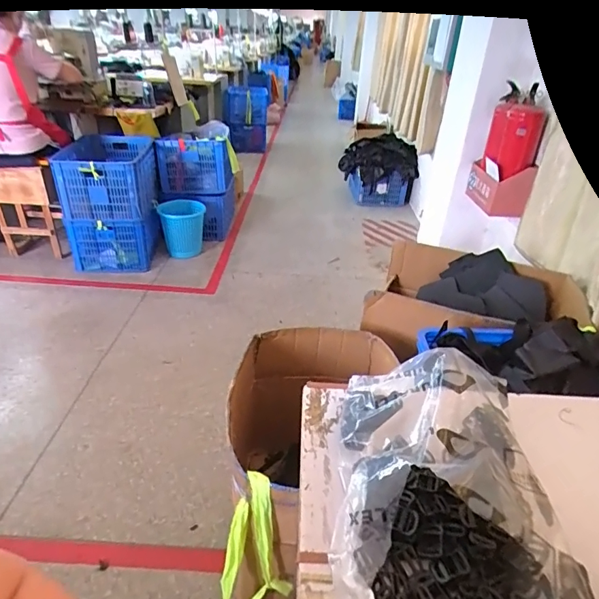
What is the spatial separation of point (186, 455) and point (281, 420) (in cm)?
34.6

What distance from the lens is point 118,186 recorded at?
2.081 m

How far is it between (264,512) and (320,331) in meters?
0.521

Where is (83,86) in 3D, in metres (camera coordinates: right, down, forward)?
(-0.985, -0.973, 2.012)

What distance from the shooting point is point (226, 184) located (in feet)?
8.217

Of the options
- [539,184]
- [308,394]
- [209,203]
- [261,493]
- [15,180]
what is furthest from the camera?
[209,203]

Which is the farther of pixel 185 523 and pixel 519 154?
pixel 519 154

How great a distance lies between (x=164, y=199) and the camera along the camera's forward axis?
2.518 metres

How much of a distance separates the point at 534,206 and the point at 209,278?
5.059ft

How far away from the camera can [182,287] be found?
90.43 inches

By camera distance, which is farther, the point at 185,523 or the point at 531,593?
the point at 185,523

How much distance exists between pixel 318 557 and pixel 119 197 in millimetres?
2042

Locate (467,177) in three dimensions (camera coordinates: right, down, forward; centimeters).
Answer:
(72.6, -52.3, 190.1)

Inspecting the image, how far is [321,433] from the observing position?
1.968 ft

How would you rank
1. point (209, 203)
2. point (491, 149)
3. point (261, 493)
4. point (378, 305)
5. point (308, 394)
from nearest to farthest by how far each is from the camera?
point (308, 394) < point (261, 493) < point (378, 305) < point (491, 149) < point (209, 203)

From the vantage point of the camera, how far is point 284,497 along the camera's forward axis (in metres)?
0.800

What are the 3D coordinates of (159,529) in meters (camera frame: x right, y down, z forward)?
(-0.390, 0.640, 1.230)

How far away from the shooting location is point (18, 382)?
161.6cm

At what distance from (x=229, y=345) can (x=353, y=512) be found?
4.946 feet

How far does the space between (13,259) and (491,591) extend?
8.524ft

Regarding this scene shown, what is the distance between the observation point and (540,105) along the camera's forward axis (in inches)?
61.00

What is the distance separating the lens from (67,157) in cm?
207.0

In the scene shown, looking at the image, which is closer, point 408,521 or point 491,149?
point 408,521
